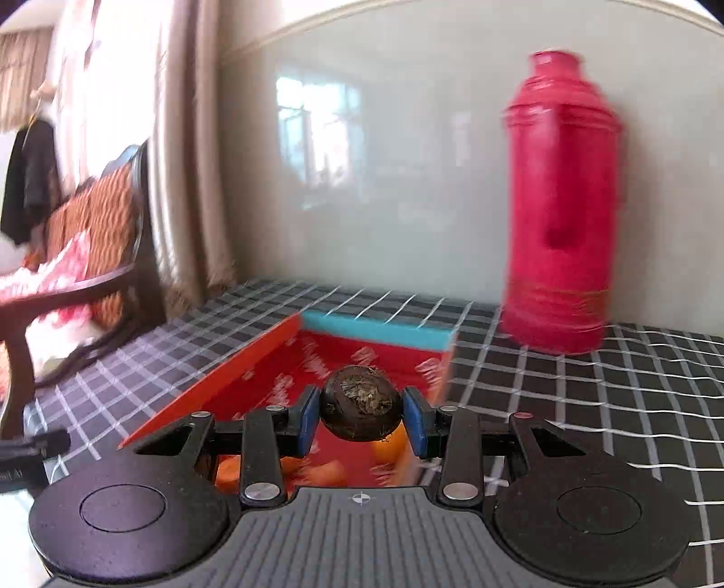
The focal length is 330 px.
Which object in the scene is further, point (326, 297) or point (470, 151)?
point (326, 297)

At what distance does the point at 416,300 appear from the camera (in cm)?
52.1

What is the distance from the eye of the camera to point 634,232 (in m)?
0.359

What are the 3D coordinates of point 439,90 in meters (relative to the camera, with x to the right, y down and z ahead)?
(0.120, -0.341, 0.428)

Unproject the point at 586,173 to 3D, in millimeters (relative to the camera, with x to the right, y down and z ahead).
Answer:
(226, -139, 262)

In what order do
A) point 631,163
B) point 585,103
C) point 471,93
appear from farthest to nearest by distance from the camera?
point 471,93
point 631,163
point 585,103

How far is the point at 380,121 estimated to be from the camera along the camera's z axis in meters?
0.490

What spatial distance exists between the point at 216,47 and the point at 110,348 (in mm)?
730

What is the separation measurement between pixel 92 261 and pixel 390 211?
956 mm

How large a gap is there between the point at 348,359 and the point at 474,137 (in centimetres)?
36.6

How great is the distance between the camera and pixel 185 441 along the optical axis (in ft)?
0.233

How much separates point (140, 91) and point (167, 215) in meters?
0.871

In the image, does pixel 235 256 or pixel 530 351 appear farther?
pixel 235 256

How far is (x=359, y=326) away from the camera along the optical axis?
329mm

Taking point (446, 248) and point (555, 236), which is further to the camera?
point (446, 248)

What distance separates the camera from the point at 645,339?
336mm

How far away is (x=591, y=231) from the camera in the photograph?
28.6cm

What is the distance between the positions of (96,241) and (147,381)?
2.702 ft

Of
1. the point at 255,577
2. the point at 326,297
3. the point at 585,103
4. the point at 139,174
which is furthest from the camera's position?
the point at 139,174

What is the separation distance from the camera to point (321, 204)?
0.595m

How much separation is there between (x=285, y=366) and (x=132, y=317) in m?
0.626

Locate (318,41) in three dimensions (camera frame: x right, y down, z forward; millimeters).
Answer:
(-79, -506, 477)

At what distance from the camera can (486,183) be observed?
0.449 metres
